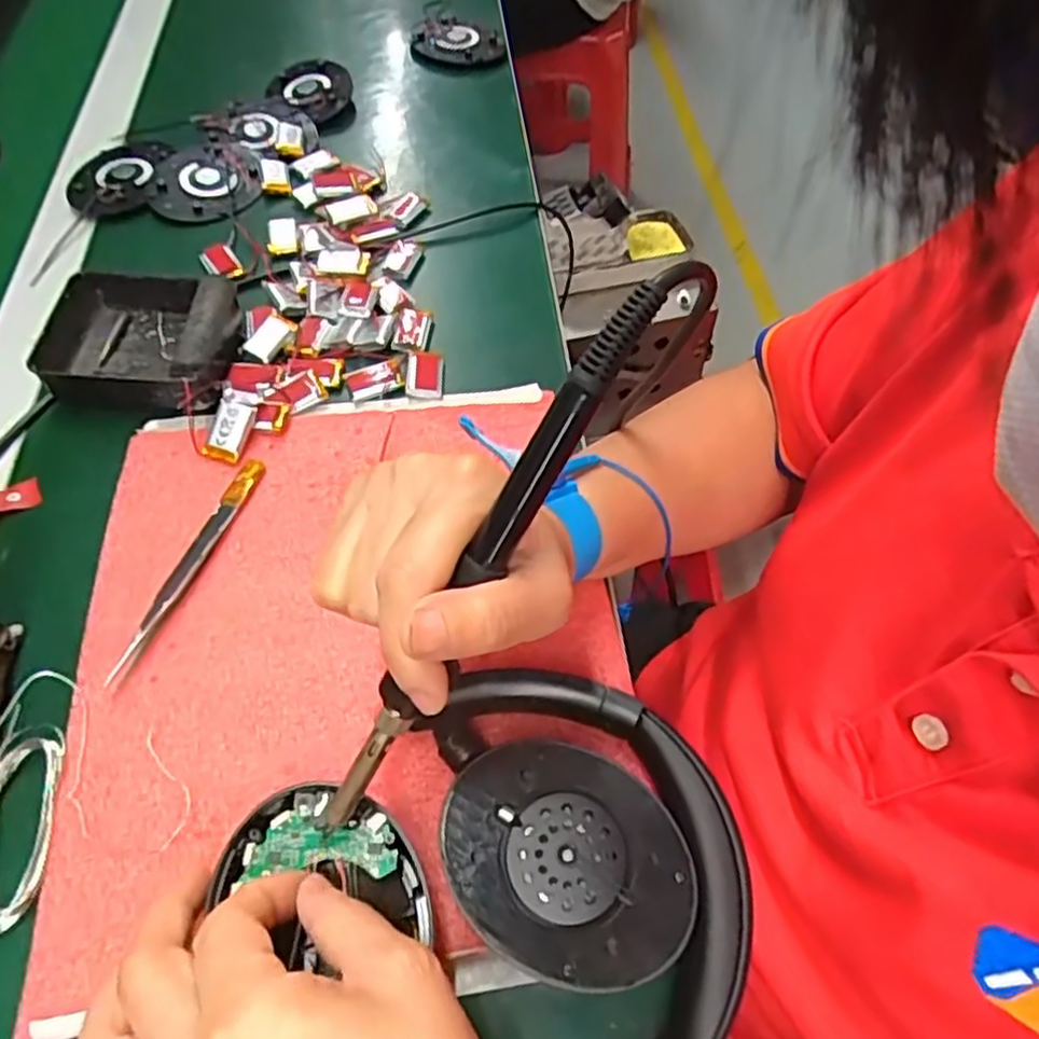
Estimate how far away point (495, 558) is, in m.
0.22
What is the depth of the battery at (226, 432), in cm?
38.8
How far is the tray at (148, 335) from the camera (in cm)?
42.2
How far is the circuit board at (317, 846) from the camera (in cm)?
27.0
